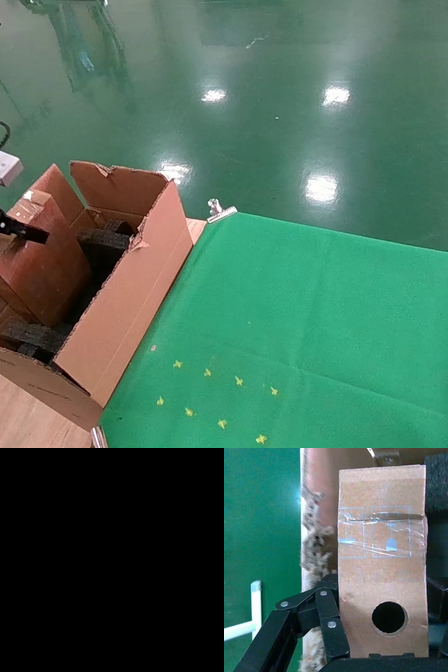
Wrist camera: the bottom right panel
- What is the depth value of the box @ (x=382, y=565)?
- 0.12 meters
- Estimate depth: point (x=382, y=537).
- 0.12 meters
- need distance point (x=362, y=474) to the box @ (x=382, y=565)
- 0.06 meters
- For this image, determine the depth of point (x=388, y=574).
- 0.12 meters
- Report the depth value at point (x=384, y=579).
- 0.12 meters
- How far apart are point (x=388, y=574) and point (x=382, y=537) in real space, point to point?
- 0.02 meters
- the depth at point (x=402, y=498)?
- 0.12 meters
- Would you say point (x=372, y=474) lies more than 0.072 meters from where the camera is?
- yes
